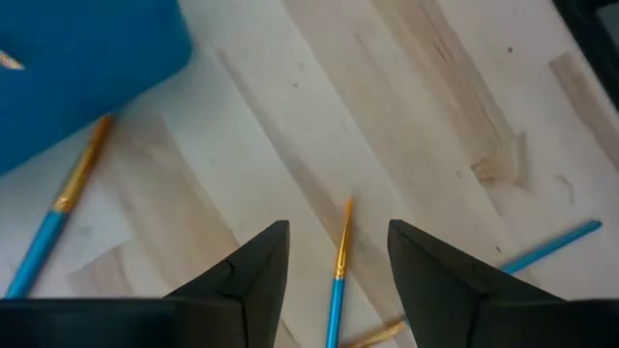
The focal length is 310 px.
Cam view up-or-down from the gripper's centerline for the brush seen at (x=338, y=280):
down
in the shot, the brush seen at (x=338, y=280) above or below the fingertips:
below
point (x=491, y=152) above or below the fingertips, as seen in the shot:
above
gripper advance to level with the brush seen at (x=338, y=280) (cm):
4.8
